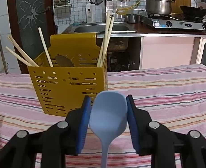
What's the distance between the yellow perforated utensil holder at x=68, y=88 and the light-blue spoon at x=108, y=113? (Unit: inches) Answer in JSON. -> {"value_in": 6.5}
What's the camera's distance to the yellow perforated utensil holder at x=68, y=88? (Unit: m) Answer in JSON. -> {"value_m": 0.257}
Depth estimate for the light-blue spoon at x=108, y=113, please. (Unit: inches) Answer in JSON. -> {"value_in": 4.3}
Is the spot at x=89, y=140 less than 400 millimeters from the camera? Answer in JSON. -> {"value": true}
